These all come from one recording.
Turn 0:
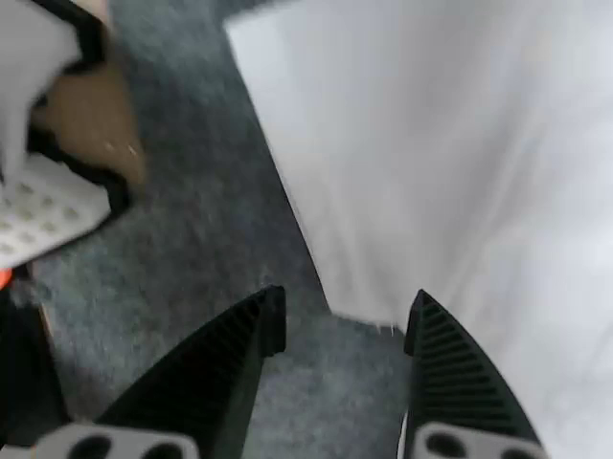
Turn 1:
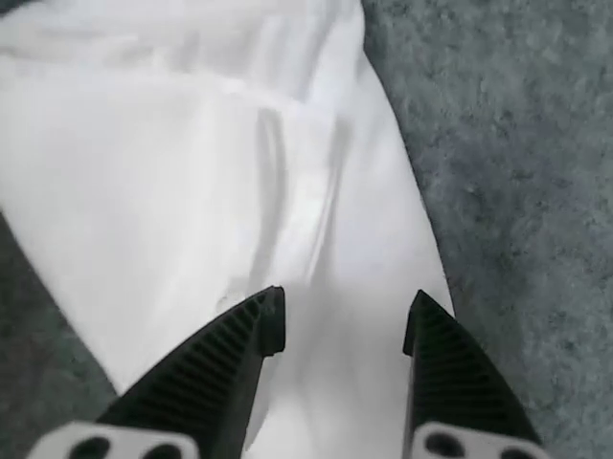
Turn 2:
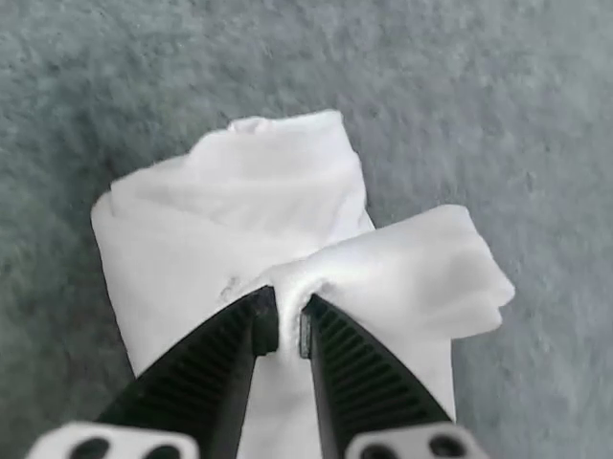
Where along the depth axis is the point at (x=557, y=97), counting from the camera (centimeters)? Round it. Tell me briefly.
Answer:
Depth: 23 cm.
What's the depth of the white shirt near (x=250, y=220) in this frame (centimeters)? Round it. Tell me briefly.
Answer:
Its depth is about 16 cm.
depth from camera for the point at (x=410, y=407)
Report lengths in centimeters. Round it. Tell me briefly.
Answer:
Estimated at 8 cm.
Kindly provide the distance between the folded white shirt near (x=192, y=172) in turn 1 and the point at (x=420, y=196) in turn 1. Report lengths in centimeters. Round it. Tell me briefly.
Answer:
The distance is about 8 cm.
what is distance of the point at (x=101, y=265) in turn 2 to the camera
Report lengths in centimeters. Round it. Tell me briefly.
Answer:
I'd say 18 cm.
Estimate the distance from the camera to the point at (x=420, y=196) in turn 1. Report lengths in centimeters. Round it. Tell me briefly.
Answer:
Somewhere near 16 cm.
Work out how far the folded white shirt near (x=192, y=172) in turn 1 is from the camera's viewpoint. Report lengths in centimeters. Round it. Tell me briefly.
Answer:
14 cm from the camera.
